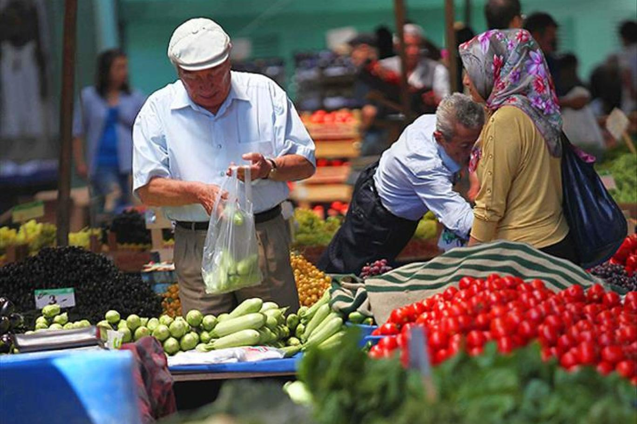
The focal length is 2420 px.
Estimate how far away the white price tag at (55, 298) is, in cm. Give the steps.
Edge pixels: (34, 299), (75, 297)
Actual span: about 19.5 cm
Span in pixels = sqrt((75 - 34)^2 + (299 - 297)^2) = 41 px
Distance from the camera = focal length * actual span / span in pixels = 2420 * 19.5 / 41 = 1151.0 cm
